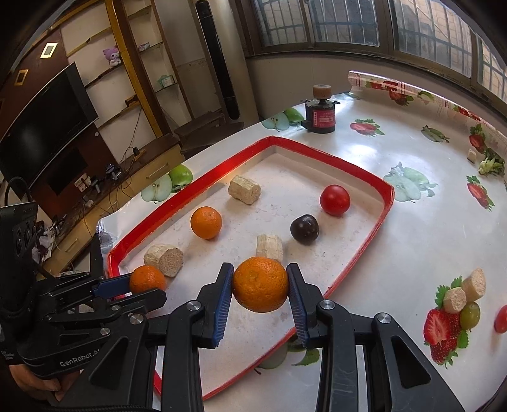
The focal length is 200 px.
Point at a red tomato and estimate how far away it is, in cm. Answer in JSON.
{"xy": [335, 199], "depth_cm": 18.6}
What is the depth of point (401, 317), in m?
0.120
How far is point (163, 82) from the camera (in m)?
1.339
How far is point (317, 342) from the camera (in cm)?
6.2
